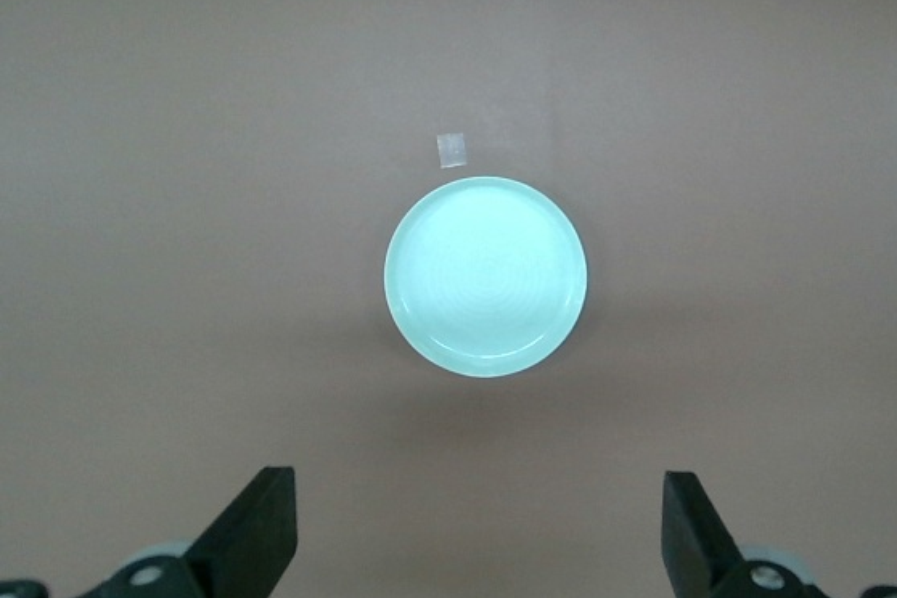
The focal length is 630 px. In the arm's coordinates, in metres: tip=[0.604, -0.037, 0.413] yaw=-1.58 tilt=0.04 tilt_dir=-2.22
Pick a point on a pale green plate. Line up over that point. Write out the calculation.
Pale green plate: pixel (486, 275)
Spot straight below the gripper: (493, 265)
Gap right in the image ≈ -0.007 m
Gap up in the image ≈ -0.009 m
Image right, in the arm's axes = (cos(yaw), sin(yaw)) = (cos(-1.58), sin(-1.58)) = (-0.009, -1.000)
Image up, in the arm's axes = (-sin(yaw), cos(yaw)) = (1.000, -0.009)
Move = gap right × image right + gap up × image up = -0.007 × (-0.009, -1.000) + (-0.009) × (1.000, -0.009) = (-0.009, 0.007) m
Target = tip + move = (0.604, -0.037) + (-0.009, 0.007) = (0.595, -0.030) m
Length of the move = √((-0.009)² + 0.007²) = 0.011 m
Lined up before moving (within 0.02 m)? 0.011 < 0.02, so yes
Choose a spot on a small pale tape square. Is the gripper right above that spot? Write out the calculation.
Small pale tape square: pixel (454, 147)
Spot straight below the gripper: (493, 265)
Gap right in the image ≈ -0.034 m
Gap up in the image ≈ 0.111 m
Image right, in the arm's axes = (cos(yaw), sin(yaw)) = (cos(-1.58), sin(-1.58)) = (-0.009, -1.000)
Image up, in the arm's axes = (-sin(yaw), cos(yaw)) = (1.000, -0.009)
Move = gap right × image right + gap up × image up = -0.034 × (-0.009, -1.000) + 0.111 × (1.000, -0.009) = (0.111, 0.033) m
Target = tip + move = (0.604, -0.037) + (0.111, 0.033) = (0.715, -0.004) m
Length of the move = √(0.111² + 0.033²) = 0.116 m
Lined up (within 0.02 m)? 0.116 ≥ 0.02, so no
